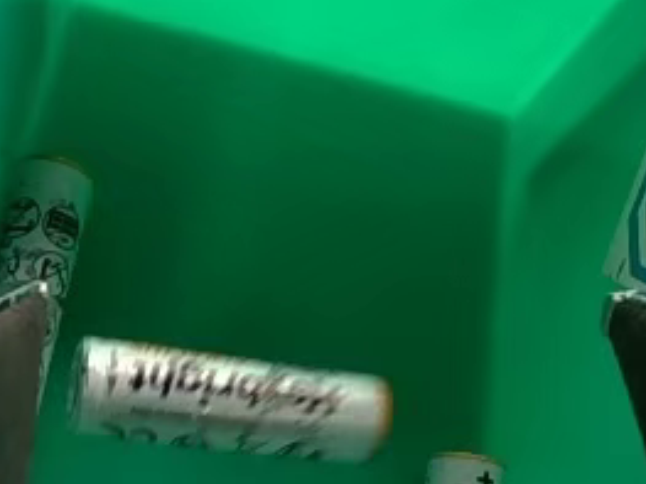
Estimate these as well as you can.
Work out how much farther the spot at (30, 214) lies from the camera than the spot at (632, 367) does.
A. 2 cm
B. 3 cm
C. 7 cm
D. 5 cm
C

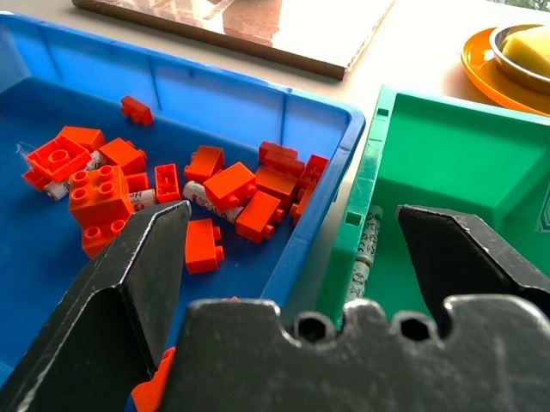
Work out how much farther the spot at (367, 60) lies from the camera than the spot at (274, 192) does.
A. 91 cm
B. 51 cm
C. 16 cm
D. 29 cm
C

